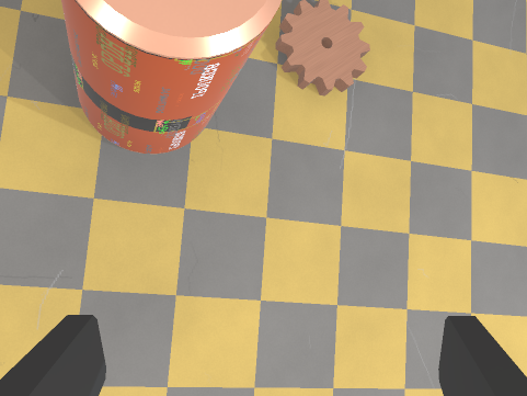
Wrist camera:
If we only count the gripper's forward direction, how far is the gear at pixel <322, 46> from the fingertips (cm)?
Approx. 19.4 centimetres
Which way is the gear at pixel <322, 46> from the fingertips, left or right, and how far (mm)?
Right: 20 millimetres
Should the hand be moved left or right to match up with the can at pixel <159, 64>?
Left
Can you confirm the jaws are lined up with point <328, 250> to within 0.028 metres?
No
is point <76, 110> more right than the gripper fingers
No
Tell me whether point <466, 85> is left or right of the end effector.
Right
